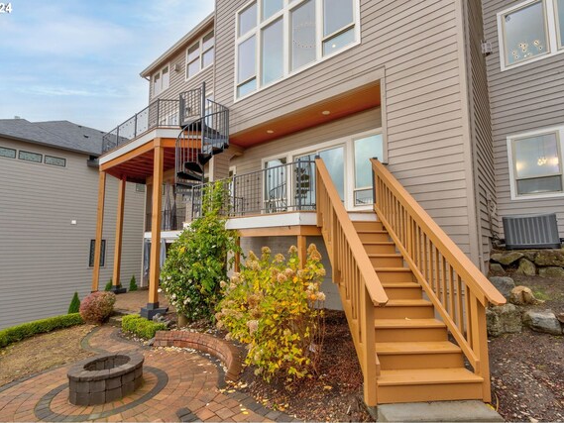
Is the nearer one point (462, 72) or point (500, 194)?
point (462, 72)

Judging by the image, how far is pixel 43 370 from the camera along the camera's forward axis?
4.85m

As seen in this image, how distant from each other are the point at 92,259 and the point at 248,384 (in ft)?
40.8

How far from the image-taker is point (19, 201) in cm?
1170

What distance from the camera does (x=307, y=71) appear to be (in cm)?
678

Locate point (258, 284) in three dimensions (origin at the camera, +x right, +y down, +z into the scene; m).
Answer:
(-0.28, 0.88, 3.77)

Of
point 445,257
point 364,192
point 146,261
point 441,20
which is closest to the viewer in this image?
point 445,257

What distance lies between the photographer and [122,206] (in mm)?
11270

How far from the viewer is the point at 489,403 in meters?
2.76

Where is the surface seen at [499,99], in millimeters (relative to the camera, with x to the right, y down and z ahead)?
(4835, -2496, 7006)

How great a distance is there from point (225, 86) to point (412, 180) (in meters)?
6.02

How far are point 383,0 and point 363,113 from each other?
201 cm

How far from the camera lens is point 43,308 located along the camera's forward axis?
11889mm

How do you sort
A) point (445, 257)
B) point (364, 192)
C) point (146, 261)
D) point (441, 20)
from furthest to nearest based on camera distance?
point (146, 261), point (364, 192), point (441, 20), point (445, 257)

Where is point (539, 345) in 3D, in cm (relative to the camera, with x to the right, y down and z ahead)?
(294, 153, 359)

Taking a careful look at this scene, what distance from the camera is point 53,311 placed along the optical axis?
1215 cm

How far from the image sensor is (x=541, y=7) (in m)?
6.72

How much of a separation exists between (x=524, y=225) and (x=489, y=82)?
3468 millimetres

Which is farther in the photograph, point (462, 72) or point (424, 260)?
point (462, 72)

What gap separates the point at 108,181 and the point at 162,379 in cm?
1248

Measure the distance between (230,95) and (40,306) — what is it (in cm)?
1062

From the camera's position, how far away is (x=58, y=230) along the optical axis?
494 inches

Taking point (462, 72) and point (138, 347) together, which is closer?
point (462, 72)
